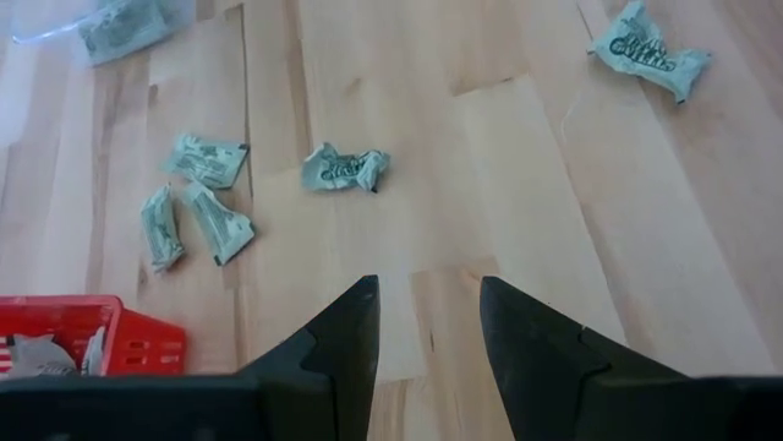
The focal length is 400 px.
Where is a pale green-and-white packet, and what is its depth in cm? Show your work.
Pixel: (226, 226)
Edges: (204, 185), (238, 252)
Apparent size = √((238 − 204)² + (252 − 185)²) = 75 px
Real size ≈ 4.6 cm
Depth = focal length × real size ÷ apparent size = 400 × 4.6 ÷ 75 = 24.5 cm
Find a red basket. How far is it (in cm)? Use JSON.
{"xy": [144, 342], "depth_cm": 19.2}
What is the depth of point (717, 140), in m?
0.176
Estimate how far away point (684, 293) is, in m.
0.163
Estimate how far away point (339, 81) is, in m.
0.249
